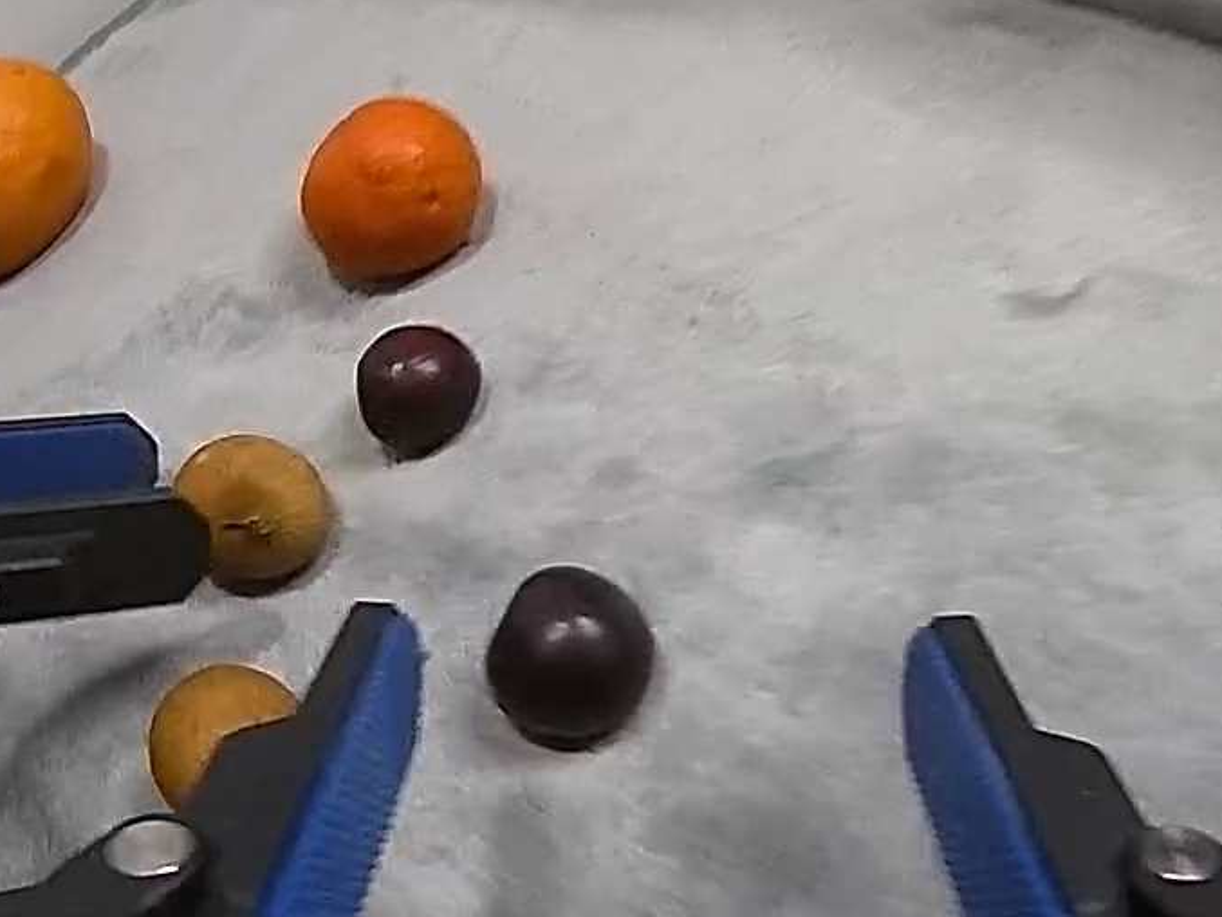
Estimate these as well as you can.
Give your best guess for how wide the dark plum located at 567,666 is.
0.023 m
Before I do anything, I need to know how wide the small orange fruit located at 396,177 is.
0.040 m
What's the camera depth reading for the small orange fruit located at 396,177?
0.221 m
How far off is the dark plum located at 567,666 from whoever took this picture?
0.150 m
